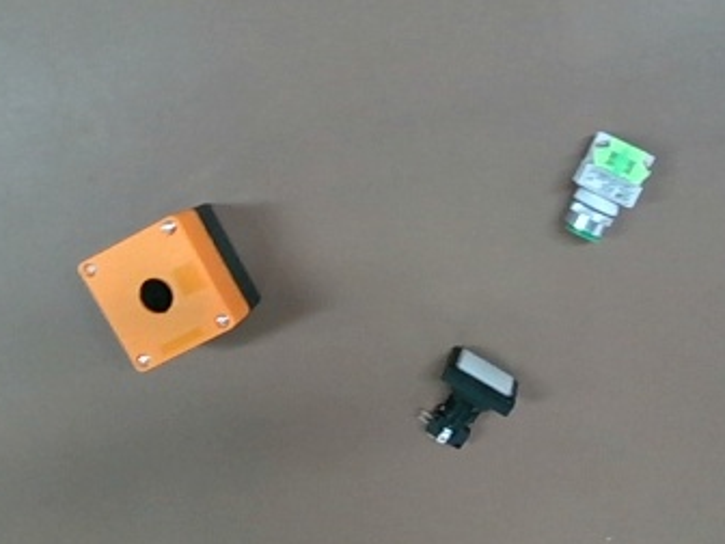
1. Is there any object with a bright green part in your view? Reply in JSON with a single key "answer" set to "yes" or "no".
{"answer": "yes"}
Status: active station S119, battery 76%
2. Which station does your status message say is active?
Station S119
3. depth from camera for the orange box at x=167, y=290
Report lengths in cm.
52.6 centimeters.
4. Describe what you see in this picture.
An orange and black box with a round hole, a black part with a pale rectangular top, and a silver and green part lie spread out on a plain brownish-grey surface.
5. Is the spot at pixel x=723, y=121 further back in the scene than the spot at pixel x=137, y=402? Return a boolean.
False
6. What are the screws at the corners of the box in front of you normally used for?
Holding the cover on
